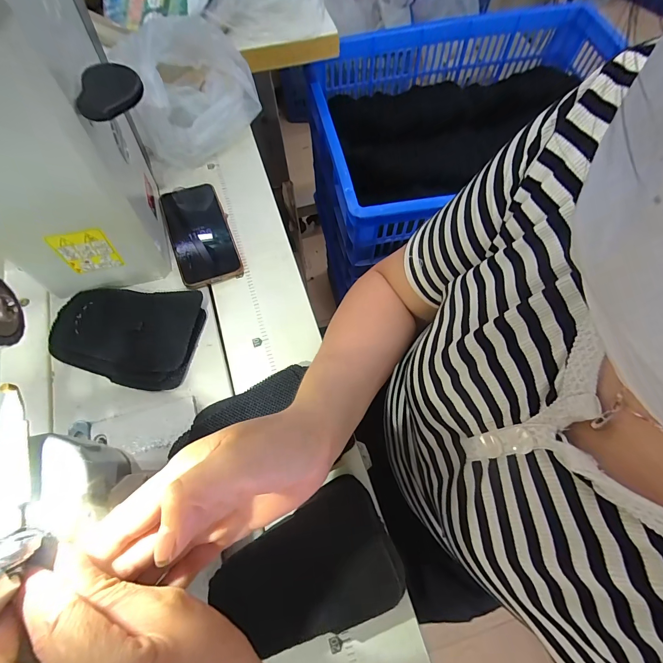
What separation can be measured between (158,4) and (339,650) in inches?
33.99

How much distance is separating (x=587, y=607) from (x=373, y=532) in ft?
0.525

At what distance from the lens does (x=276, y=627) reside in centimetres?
26.6

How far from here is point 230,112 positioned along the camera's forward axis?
49.8 cm

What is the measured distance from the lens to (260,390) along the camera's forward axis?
344 millimetres

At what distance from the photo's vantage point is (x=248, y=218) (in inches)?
18.75

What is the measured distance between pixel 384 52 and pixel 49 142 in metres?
0.750

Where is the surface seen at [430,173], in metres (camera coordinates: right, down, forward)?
(0.214, -0.340, 0.721)

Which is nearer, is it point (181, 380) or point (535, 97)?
point (181, 380)

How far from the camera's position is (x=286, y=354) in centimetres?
39.9

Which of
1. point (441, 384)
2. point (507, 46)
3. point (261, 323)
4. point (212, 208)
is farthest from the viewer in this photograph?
point (507, 46)

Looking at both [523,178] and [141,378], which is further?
[141,378]

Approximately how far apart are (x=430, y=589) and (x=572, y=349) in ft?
1.345

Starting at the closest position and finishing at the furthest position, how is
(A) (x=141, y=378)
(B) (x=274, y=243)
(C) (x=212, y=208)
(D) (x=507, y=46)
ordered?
(A) (x=141, y=378), (B) (x=274, y=243), (C) (x=212, y=208), (D) (x=507, y=46)

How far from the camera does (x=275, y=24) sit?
555 millimetres

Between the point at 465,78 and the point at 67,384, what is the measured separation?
1013mm

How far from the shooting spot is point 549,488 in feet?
0.596

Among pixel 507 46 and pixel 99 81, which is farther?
pixel 507 46

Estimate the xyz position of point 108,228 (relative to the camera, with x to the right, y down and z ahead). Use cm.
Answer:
(-22.0, -10.1, 33.4)

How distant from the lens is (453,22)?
720mm

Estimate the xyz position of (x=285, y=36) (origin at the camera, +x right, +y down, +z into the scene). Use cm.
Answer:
(-7.7, -50.0, 57.0)

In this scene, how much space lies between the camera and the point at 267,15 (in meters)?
0.544

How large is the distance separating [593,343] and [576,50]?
101.4 cm
